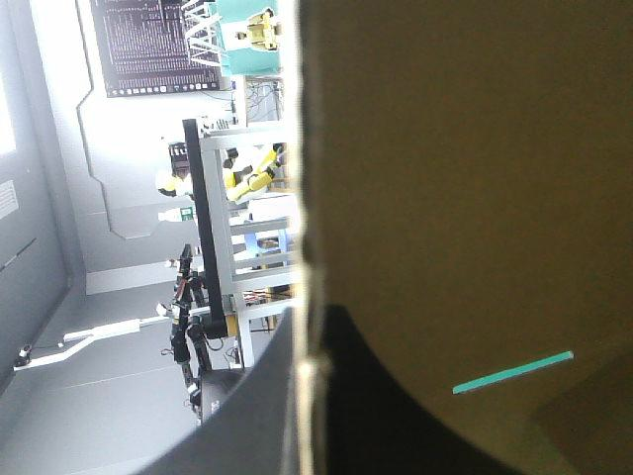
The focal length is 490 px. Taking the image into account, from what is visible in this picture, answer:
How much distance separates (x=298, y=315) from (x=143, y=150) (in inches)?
183.16

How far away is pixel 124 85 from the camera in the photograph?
4298 mm

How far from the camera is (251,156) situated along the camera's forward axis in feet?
10.260

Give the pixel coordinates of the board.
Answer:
(475, 178)

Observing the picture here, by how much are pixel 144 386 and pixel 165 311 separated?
2.190 metres

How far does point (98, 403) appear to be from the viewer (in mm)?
3596

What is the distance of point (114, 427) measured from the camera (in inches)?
134.17

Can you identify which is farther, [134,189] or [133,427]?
[134,189]

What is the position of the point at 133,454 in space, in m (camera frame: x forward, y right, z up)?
(3.234, -1.174, -1.583)

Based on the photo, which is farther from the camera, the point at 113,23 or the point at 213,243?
the point at 113,23

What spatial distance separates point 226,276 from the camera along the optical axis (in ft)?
6.010

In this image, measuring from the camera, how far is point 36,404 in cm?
358.4

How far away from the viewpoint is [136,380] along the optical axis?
3782mm

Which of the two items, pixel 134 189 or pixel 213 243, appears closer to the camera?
pixel 213 243

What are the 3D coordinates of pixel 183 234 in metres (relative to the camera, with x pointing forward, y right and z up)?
(4.732, -1.246, -0.203)

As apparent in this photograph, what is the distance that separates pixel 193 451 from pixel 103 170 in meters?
4.787

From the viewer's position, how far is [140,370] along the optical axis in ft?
12.714

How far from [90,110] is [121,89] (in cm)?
32.3
